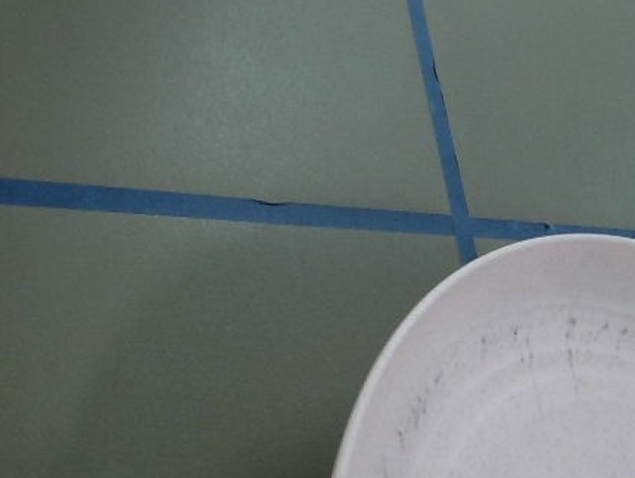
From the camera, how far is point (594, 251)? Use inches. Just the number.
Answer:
8.8
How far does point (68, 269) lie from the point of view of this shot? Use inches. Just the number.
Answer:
9.1
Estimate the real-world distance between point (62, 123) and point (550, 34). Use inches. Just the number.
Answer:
10.9
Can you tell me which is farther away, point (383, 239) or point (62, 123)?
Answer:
point (383, 239)
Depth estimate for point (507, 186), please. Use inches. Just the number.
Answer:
13.3
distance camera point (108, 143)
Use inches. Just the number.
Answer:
10.0
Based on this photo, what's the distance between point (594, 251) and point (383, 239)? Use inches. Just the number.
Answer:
3.6
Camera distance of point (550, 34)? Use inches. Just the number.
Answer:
15.6
